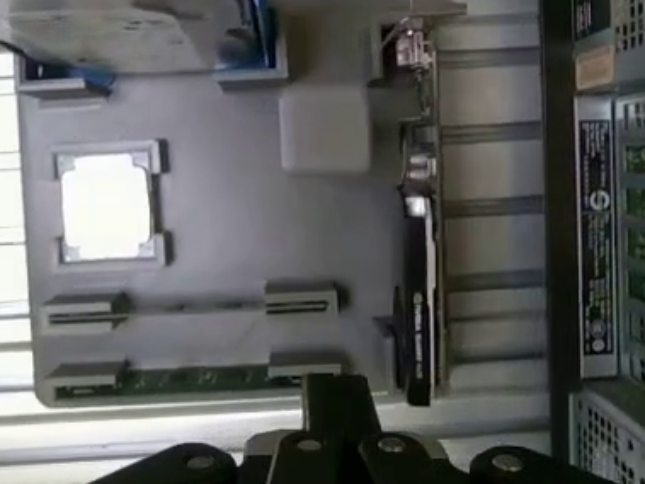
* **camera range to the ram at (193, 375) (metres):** 0.345
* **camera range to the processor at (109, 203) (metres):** 0.326
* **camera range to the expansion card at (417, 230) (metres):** 0.276
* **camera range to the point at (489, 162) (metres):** 0.358
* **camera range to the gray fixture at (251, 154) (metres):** 0.341
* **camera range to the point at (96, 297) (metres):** 0.333
